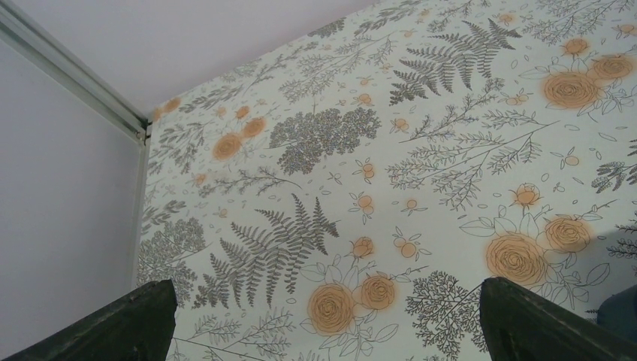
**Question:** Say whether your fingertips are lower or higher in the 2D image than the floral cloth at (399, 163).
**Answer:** Lower.

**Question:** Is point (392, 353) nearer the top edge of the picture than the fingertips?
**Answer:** No.

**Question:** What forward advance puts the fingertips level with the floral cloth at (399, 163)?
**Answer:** 0.220 metres.

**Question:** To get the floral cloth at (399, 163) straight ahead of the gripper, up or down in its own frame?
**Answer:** Down.

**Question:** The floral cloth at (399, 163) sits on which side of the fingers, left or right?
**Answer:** Right.

